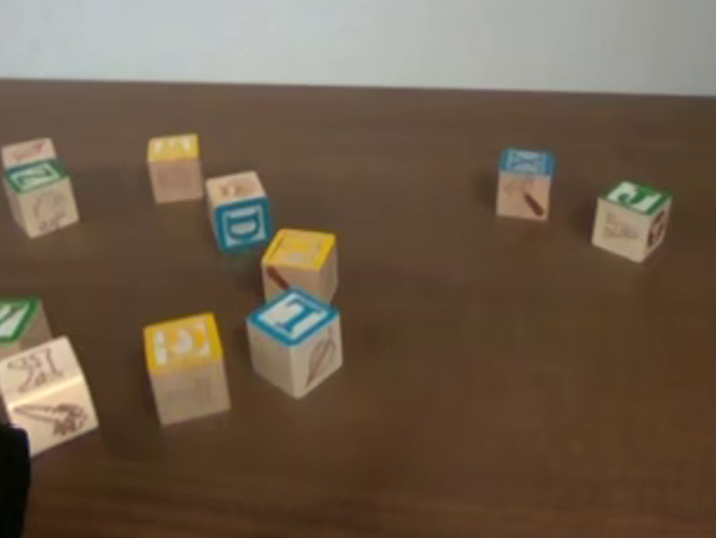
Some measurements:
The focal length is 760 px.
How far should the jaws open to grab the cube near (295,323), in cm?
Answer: 4.4 cm
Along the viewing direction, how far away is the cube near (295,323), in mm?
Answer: 328 mm
